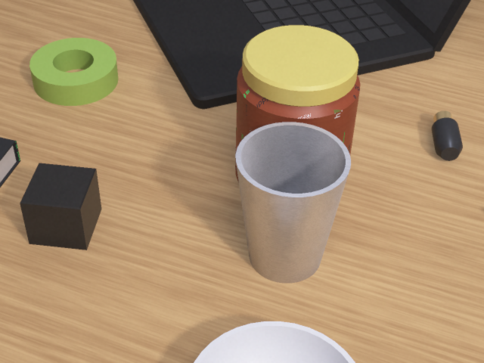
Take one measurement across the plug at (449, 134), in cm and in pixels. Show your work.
Actual size ≈ 1.9 cm
Opposite edges: (433, 138), (459, 133)
Size in the image = √((459 - 433)² + (138 - 133)²) = 26 px
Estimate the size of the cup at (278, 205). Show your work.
Actual size ≈ 9.6 cm
Opposite edges: (258, 271), (304, 123)
Size in the image = √((304 - 258)² + (271 - 123)²) = 155 px
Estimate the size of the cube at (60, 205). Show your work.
Actual size ≈ 5.2 cm
Opposite edges: (56, 247), (65, 165)
Size in the image = √((65 - 56)² + (247 - 165)²) = 82 px
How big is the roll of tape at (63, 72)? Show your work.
Actual size ≈ 6.5 cm
Opposite edges: (32, 76), (116, 67)
Size in the image = √((116 - 32)² + (76 - 67)²) = 84 px
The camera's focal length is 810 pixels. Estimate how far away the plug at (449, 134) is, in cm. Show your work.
Depth = focal length · actual size / size in the image = 810 · 1.9 / 26 = 59.2 cm
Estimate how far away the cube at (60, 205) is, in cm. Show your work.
Depth = focal length · actual size / size in the image = 810 · 5.2 / 82 = 51.4 cm
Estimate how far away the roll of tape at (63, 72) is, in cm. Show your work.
Depth = focal length · actual size / size in the image = 810 · 6.5 / 84 = 62.7 cm
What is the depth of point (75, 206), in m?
0.490
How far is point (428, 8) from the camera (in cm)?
68.4
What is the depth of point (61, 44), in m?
0.654
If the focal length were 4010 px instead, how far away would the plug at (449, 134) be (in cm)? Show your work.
Depth = focal length · actual size / size in the image = 4010 · 1.9 / 26 = 293.0 cm
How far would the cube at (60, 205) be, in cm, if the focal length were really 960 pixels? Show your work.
Depth = focal length · actual size / size in the image = 960 · 5.2 / 82 = 60.9 cm
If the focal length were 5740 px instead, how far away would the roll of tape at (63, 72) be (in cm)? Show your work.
Depth = focal length · actual size / size in the image = 5740 · 6.5 / 84 = 444.2 cm
